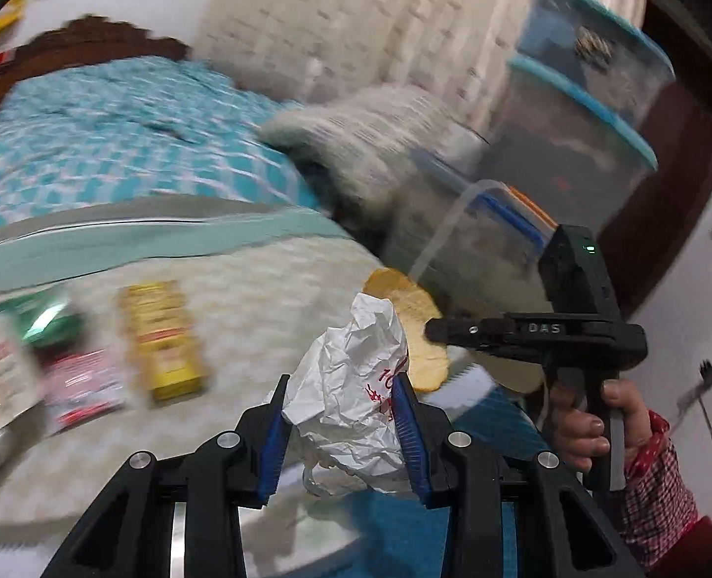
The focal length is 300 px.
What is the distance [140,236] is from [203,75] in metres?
1.724

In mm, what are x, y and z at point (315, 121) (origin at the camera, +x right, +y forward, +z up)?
(-85, 593, 373)

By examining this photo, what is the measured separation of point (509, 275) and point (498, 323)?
400 millimetres

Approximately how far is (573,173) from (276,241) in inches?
22.20

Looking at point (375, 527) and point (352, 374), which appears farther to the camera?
point (375, 527)

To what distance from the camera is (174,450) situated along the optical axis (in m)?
0.171

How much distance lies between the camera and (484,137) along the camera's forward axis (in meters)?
0.521

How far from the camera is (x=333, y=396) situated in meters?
0.092

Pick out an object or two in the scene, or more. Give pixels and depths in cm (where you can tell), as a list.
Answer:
- bread [414,325]: 25.3 cm
- pink packet [83,384]
- yellow box [162,338]: 21.6 cm
- bed [263,286]: 35.6 cm
- crumpled white plastic bag [352,389]: 9.6 cm
- green can [41,320]

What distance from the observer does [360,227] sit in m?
0.714

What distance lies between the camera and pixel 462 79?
3.058 feet

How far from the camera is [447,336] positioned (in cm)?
22.2

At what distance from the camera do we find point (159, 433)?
17.5 centimetres

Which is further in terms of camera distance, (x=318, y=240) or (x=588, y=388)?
(x=318, y=240)

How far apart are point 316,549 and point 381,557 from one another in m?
0.053

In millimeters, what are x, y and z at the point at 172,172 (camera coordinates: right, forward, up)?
(-371, 505, 246)

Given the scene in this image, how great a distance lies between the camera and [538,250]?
45.4cm

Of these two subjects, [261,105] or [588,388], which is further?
[261,105]
